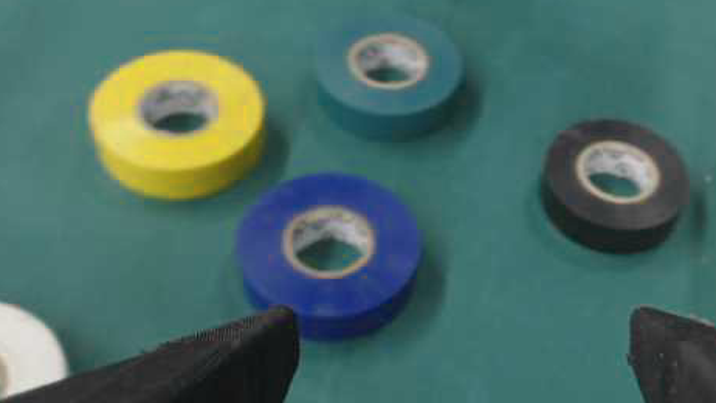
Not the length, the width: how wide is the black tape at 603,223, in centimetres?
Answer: 6.5 cm
